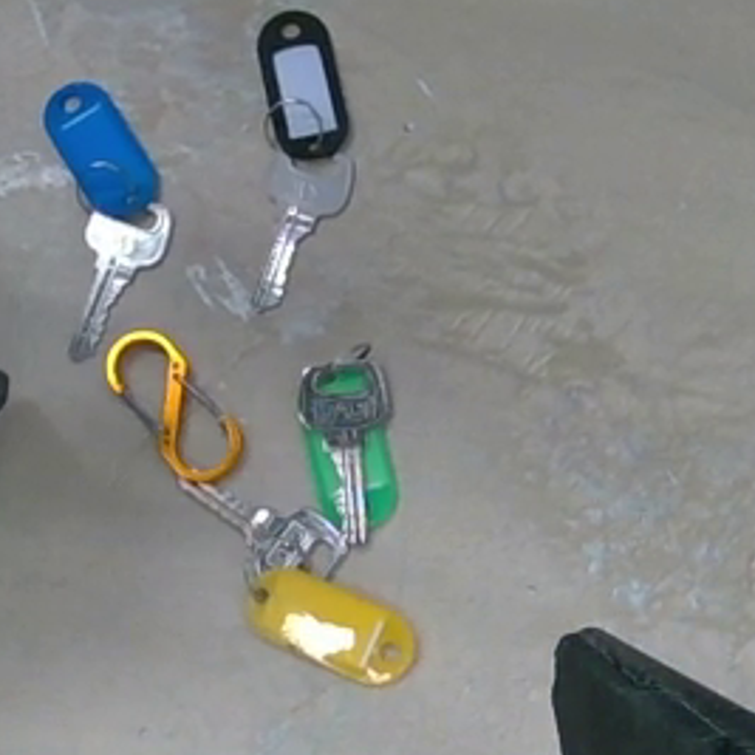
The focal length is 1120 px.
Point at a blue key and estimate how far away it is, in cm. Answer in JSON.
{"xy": [97, 145], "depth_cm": 33.7}
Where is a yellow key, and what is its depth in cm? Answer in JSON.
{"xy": [298, 612], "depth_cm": 31.2}
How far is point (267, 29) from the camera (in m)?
0.335
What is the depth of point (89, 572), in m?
0.328
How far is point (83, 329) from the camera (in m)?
0.336
